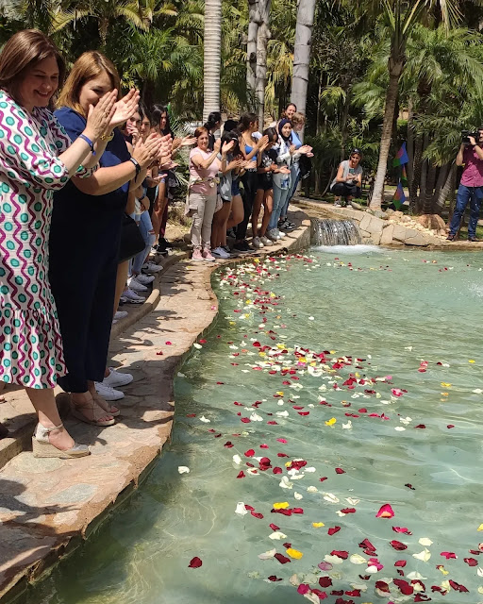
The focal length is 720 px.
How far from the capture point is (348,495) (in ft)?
13.6

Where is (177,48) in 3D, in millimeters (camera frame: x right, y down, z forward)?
(-1883, -7489, 21203)

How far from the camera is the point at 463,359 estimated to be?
7035 mm

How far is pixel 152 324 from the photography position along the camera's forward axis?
23.3 ft

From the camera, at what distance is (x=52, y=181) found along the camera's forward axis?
3.27 m

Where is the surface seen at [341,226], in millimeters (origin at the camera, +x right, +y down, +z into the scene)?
(2136, -1609, 15391)

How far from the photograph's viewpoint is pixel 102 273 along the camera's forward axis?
4.23 metres

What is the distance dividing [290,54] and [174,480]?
28.9 metres

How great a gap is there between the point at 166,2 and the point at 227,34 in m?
4.13

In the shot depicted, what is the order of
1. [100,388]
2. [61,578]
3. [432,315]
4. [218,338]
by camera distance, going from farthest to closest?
1. [432,315]
2. [218,338]
3. [100,388]
4. [61,578]

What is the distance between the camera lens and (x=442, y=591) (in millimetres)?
3260

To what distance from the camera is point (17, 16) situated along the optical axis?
23.8m

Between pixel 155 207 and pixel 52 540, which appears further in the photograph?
pixel 155 207

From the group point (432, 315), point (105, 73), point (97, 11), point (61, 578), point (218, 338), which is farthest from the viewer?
point (97, 11)

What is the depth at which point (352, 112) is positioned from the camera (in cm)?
2784

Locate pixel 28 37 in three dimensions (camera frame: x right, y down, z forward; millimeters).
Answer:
(-1004, -1249, 3385)

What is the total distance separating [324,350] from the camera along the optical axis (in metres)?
7.07

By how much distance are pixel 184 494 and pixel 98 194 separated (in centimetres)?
173

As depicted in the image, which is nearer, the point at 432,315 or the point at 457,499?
the point at 457,499

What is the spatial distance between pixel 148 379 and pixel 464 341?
12.7ft

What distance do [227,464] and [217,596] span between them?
4.26 ft

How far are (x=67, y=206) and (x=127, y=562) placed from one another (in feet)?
6.23

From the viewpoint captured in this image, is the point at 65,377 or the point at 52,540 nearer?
the point at 52,540
